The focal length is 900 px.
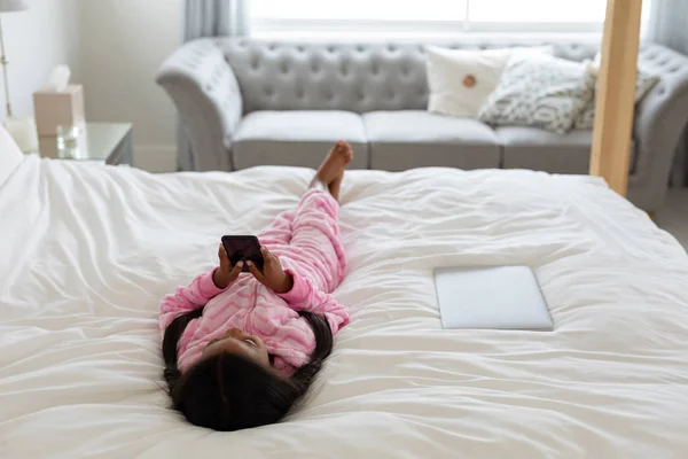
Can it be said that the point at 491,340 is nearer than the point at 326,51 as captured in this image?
Yes

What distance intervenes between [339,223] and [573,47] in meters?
2.52

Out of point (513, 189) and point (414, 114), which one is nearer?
point (513, 189)

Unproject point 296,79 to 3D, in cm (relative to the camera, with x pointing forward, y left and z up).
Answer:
(442, 23, 74)

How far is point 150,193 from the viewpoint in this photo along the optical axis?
2645mm

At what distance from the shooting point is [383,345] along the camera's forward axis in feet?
5.81

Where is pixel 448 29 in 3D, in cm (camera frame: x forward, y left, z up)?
(491, -58, 110)

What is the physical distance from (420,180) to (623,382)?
121 cm

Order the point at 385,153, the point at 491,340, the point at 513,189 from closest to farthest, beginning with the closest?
the point at 491,340 → the point at 513,189 → the point at 385,153

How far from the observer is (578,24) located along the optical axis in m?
4.83

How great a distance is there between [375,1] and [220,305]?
10.9ft

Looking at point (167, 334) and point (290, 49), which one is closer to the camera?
point (167, 334)

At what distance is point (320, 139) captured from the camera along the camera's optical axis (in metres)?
3.91

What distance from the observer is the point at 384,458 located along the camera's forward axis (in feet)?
4.52

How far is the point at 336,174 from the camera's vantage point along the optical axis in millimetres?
2666

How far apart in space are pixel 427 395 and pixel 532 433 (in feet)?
0.69

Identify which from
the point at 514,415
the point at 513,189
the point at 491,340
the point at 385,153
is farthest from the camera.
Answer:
the point at 385,153

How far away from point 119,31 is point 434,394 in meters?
3.74

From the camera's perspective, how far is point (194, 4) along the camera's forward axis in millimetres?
4535

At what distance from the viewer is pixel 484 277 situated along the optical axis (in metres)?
2.10

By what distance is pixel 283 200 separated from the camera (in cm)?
262

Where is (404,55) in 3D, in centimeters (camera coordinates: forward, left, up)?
(446, -30, 87)

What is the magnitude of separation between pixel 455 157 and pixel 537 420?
8.31ft
